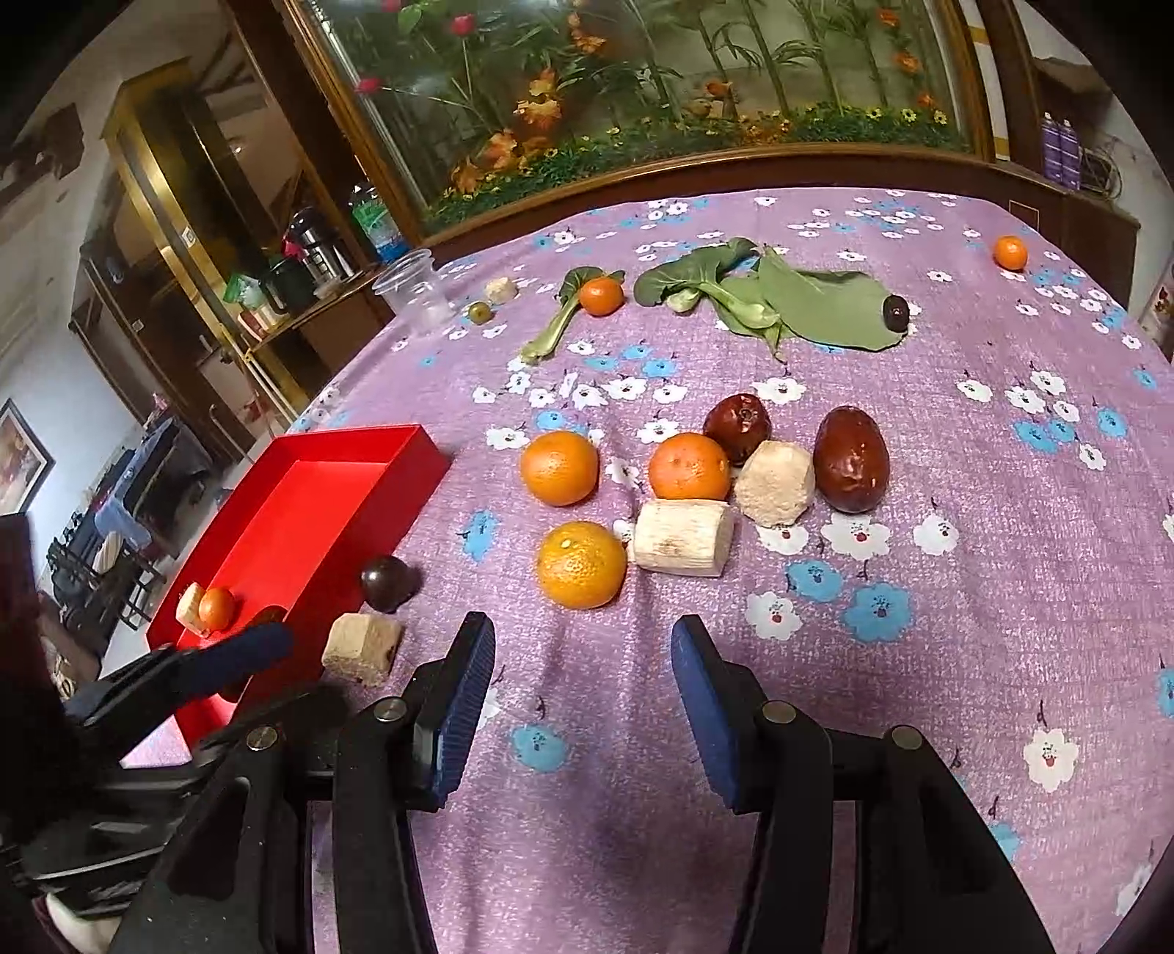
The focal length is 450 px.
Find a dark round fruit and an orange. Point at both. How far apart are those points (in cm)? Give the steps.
Dark round fruit: at (389, 581), depth: about 19.7 cm
Orange: at (580, 568), depth: about 15.6 cm
Offset in the image plane: about 9.1 cm
Depth offset = 19.7 - 15.6 = 4.1 cm
Distance = sqrt(offset in the image plane^2 + depth offset^2) = sqrt(9.1^2 + 4.1^2) = 10.0 cm
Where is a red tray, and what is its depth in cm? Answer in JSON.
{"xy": [328, 501], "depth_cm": 29.8}
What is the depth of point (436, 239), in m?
1.222
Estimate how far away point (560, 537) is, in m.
0.164
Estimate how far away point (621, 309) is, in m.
0.325
